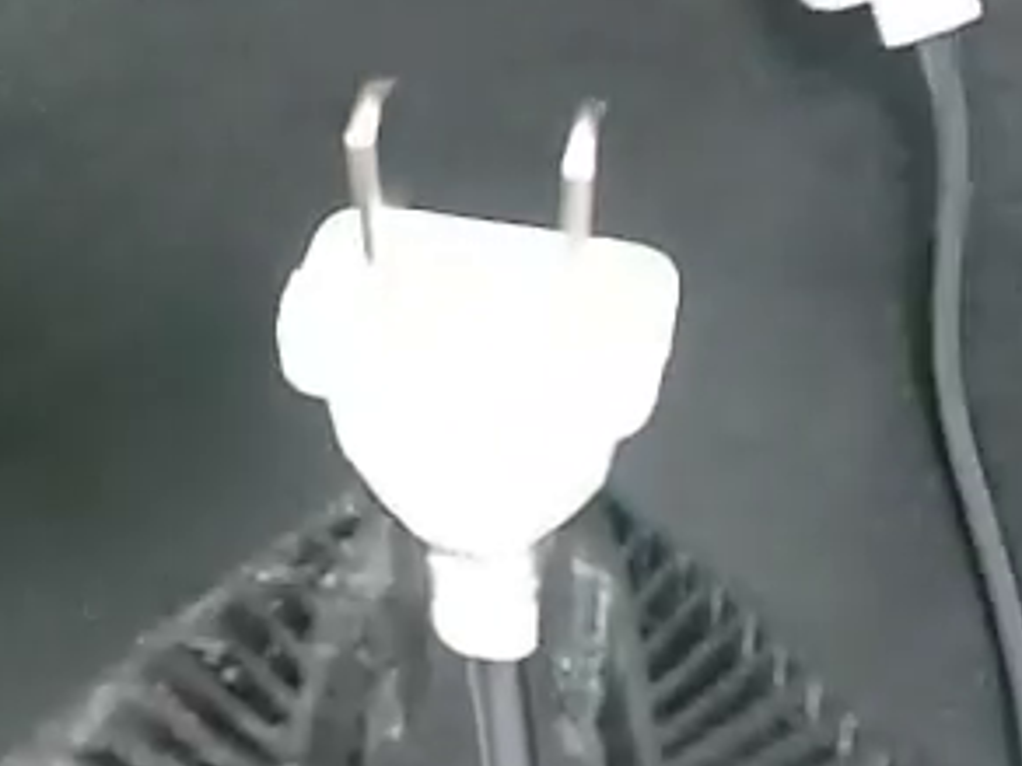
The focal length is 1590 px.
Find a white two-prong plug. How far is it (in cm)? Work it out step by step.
Location: (484, 358)
Edge pixels: (289, 289), (643, 423)
Apparent size = √((643 − 289)² + (423 − 289)²) = 379 px
Actual size ≈ 2.8 cm
Depth = focal length × actual size / apparent size = 1590 × 2.8 / 379 = 11.7 cm
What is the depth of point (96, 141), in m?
0.22
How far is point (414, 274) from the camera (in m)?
0.11
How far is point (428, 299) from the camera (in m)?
0.11
